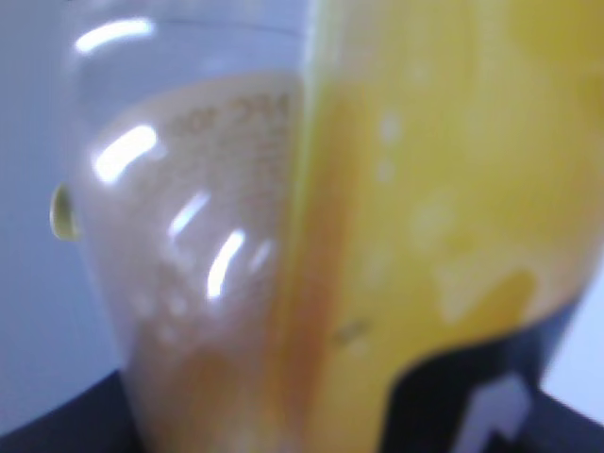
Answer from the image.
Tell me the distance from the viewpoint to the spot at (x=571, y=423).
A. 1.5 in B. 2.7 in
B
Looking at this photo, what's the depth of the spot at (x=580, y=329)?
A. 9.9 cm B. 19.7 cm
B
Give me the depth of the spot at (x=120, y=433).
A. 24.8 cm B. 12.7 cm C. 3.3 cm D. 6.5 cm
D
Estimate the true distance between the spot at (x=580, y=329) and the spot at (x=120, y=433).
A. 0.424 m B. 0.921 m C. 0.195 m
C
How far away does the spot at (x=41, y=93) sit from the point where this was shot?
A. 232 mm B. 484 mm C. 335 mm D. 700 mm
A
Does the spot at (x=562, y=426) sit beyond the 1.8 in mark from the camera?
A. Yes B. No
A
